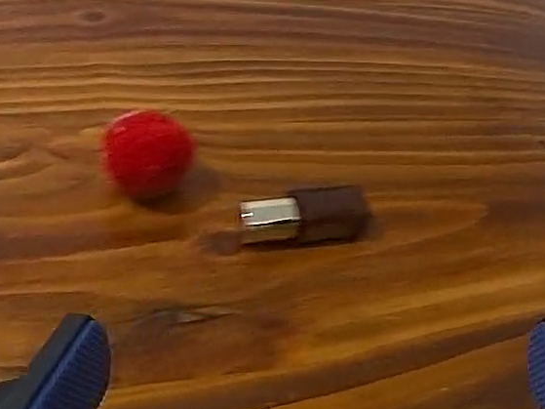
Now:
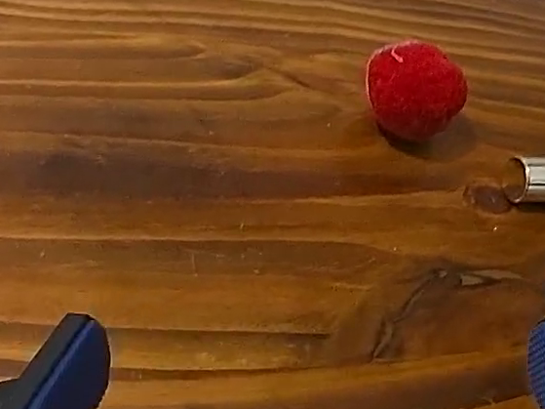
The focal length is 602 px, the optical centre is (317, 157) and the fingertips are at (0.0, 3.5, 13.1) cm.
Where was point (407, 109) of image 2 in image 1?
[128, 172]
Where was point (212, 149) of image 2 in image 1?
out of view
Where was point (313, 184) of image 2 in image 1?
[58, 245]
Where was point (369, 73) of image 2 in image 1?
[102, 144]
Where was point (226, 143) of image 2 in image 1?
out of view
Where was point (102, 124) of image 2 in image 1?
out of view
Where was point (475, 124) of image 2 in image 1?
[222, 175]
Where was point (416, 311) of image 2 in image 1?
[132, 346]
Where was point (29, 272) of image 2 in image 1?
out of view
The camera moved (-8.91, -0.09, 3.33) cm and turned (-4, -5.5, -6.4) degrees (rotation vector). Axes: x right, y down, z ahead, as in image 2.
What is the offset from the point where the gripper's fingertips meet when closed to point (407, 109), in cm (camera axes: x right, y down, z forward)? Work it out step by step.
Match in image 1: (128, 172)
Lens distortion: small
Without the rotation = (128, 172) rotated by (4, 5.5, 6.4) degrees = (191, 113)
Shift in x = 191 - 407 = -216 px
Pixels from centre = 191 - 317 = -126 px
Depth = (focal length * move right - pixels from centre * move ahead) / shift = (602 * (-8.91) - (-126) * 3.33) / (-216) = (-5363.82 - (-419.58)) / (-216) = -4944.24 / (-216) = 22.9 cm
Right of the camera = (x - centre x) * depth / focal length = (407 - 317) * 22.9 / 602 = 3.4 cm
Down from the camera = (y - centre y) * depth / focal length = (109 - 157) * 22.9 / 602 = -1.8 cm
Offset = (right, down, depth) - fingertips = (3.4, -1.8, 22.9) - (0.0, 3.5, 13.1) = (3.4, -5.3, 9.8) cm
Would closing now pinch that exact spot? no
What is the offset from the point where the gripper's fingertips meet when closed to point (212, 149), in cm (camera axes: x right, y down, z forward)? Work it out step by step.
Match in image 1: out of view, so can't triangulate
Depth by eye: about 21.7 cm
Right of the camera = (x - centre x) * depth / focal length = (212 - 317) * 21.7 / 602 = -3.8 cm
Down from the camera = (y - centre y) * depth / focal length = (149 - 157) * 21.7 / 602 = -0.3 cm
Offset = (right, down, depth) - fingertips = (-3.8, -0.3, 21.7) - (0.0, 3.5, 13.1) = (-3.8, -3.8, 8.6) cm
Would closing now pinch that exact spot? no
